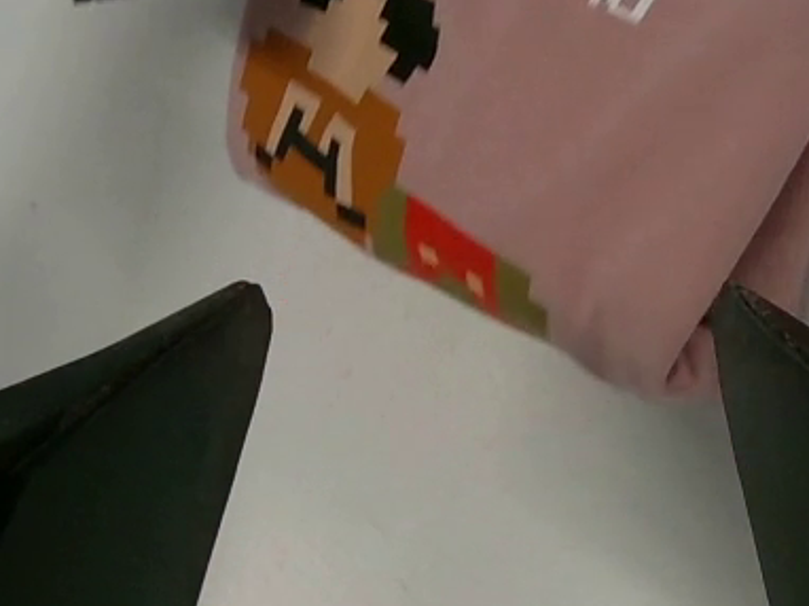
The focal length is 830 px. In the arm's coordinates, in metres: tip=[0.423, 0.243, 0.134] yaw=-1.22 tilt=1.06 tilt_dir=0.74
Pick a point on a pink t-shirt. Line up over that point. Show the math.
Pink t-shirt: at (564, 85)
Spot straight below the gripper: (641, 290)
Offset right in the picture ≈ -0.028 m
Offset up in the picture ≈ 0.054 m
Picture right, in the arm's axes = (cos(yaw), sin(yaw)) = (cos(-1.22), sin(-1.22)) = (0.344, -0.939)
Picture up, in the arm's axes = (-sin(yaw), cos(yaw)) = (0.939, 0.344)
Move = offset right × picture right + offset up × picture up = -0.028 × (0.344, -0.939) + 0.054 × (0.939, 0.344) = (0.041, 0.045) m
New position = tip + move = (0.423, 0.243) + (0.041, 0.045) = (0.464, 0.288) m
Length of the move = √(0.041² + 0.045²) = 0.061 m
Lined up already (within 0.02 m)? 0.061 ≥ 0.02, so no
